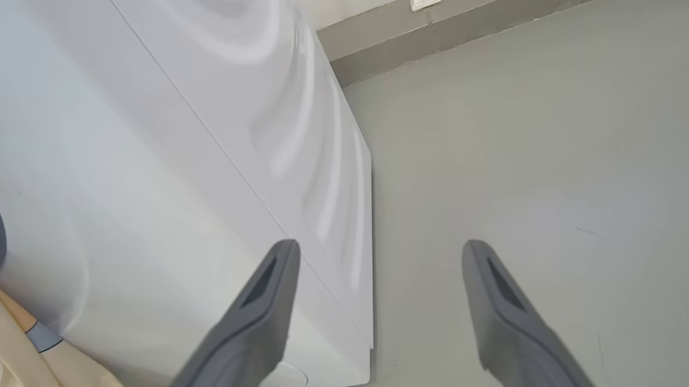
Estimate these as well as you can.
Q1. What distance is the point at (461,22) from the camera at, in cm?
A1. 79 centimetres

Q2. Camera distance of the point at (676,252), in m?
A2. 0.39 metres

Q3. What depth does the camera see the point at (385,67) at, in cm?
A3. 85 centimetres

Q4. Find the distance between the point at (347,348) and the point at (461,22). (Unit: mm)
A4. 667 millimetres

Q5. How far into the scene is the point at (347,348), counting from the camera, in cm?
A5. 38 centimetres

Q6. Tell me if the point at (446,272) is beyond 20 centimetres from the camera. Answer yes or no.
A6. Yes

